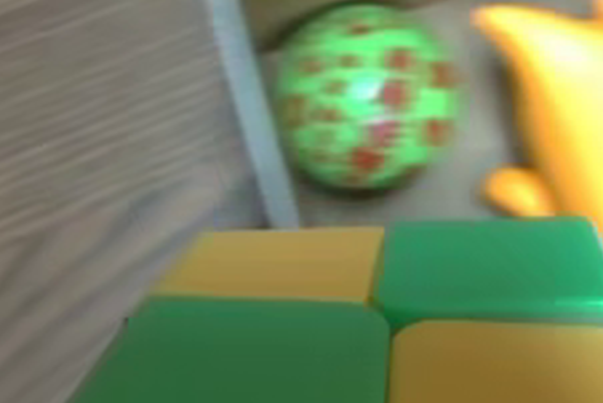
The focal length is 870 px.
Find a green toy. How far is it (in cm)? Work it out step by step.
Location: (364, 89)
Edges: (365, 4), (365, 188)
Span in the image = 188 - 4 = 184 px
Physical span ~ 6.3 cm
Distance = focal length * physical span / span in the image = 870 * 6.3 / 184 = 29.8 cm
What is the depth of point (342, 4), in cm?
31.1
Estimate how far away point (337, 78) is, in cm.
28.7
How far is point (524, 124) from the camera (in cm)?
31.8
